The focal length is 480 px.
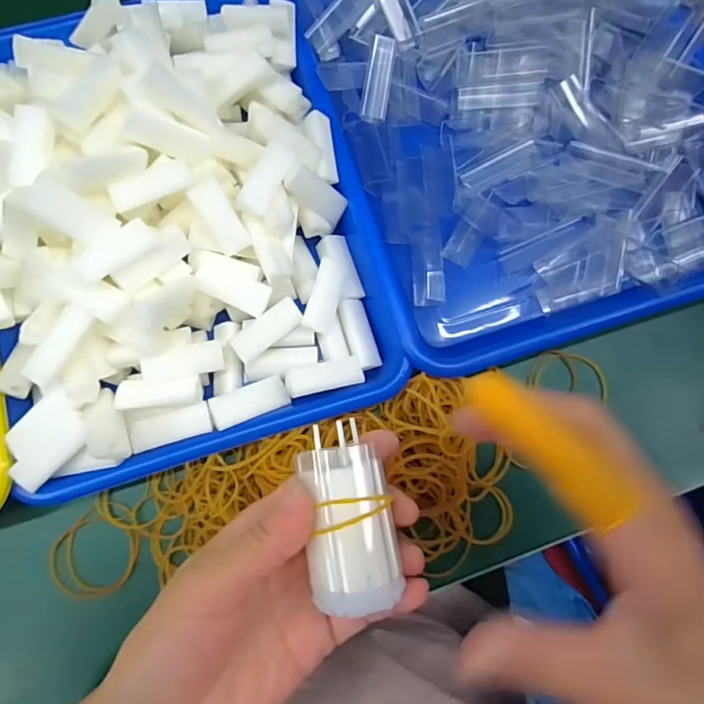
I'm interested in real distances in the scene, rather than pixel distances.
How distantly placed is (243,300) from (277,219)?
0.172 ft

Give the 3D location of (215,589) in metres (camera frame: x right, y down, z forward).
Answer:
(-0.053, 0.090, 0.196)

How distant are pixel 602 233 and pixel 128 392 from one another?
1.012ft

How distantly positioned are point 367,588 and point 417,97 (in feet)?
0.988

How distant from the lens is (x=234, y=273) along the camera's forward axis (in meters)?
0.288

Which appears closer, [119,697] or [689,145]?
[119,697]

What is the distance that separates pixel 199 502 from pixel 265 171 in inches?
7.66

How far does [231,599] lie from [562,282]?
26.4cm

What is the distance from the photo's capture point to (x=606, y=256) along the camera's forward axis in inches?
12.23

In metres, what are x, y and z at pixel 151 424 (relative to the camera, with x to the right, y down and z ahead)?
(-0.115, 0.040, 0.280)

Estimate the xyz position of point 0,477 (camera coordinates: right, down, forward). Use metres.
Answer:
(-0.191, 0.066, 0.267)

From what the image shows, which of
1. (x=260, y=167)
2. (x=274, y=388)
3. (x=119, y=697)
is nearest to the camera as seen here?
(x=119, y=697)

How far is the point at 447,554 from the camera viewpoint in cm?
30.3

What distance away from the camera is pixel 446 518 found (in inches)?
11.90

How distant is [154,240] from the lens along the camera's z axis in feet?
0.881

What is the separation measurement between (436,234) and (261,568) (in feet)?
0.731

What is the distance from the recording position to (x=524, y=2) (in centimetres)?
30.8

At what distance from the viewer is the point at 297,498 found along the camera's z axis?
196mm

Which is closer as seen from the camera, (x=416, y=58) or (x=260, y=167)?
(x=260, y=167)

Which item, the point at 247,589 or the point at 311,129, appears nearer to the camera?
the point at 247,589

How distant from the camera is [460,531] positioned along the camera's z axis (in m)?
0.300

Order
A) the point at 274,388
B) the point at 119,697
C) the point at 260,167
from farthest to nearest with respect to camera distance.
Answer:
the point at 274,388, the point at 260,167, the point at 119,697

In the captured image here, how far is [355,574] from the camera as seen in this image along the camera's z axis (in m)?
0.197
